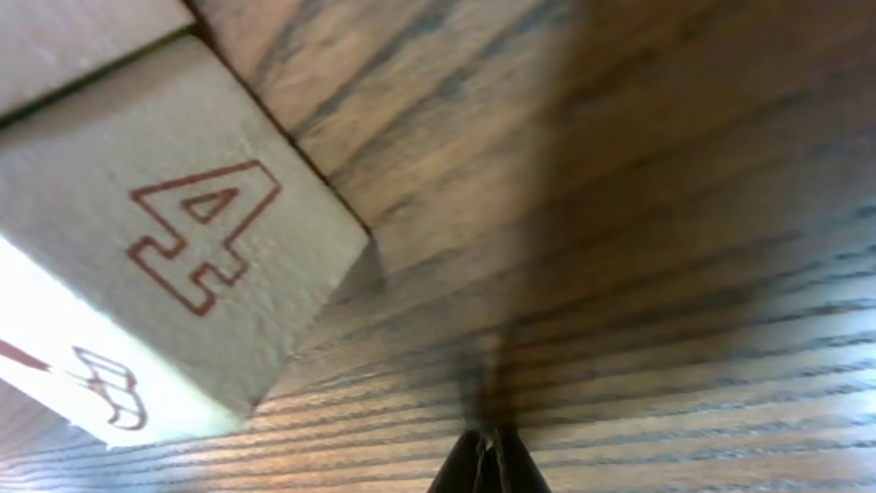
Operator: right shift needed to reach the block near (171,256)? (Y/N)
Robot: N.
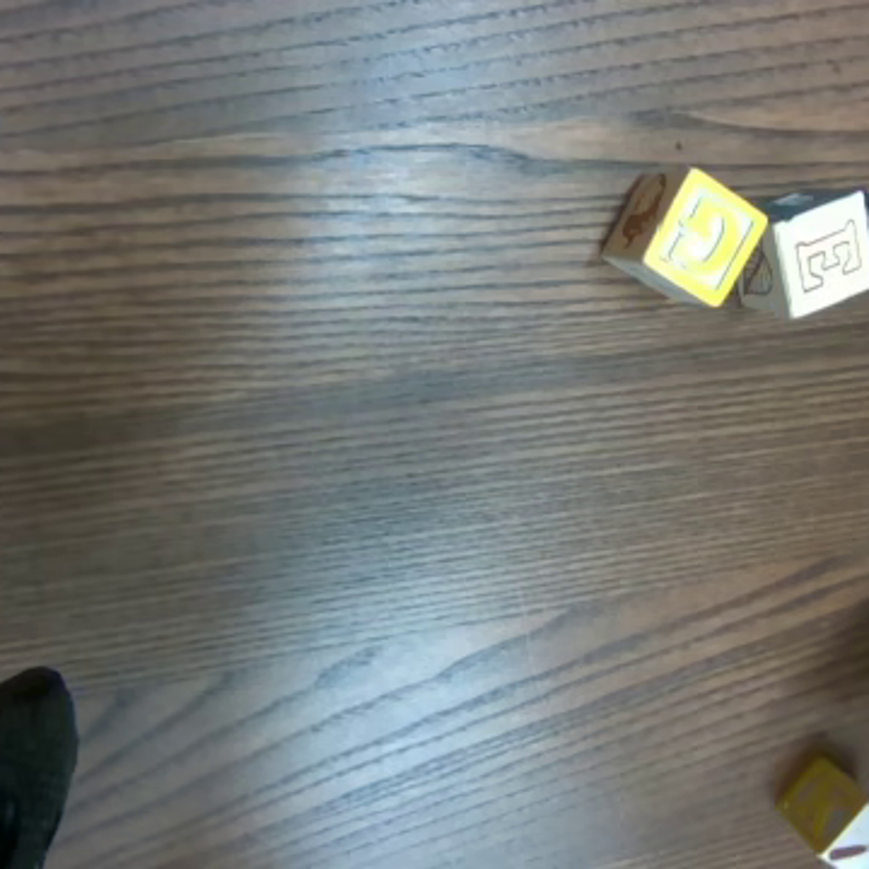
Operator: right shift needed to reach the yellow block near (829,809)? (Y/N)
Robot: Y.
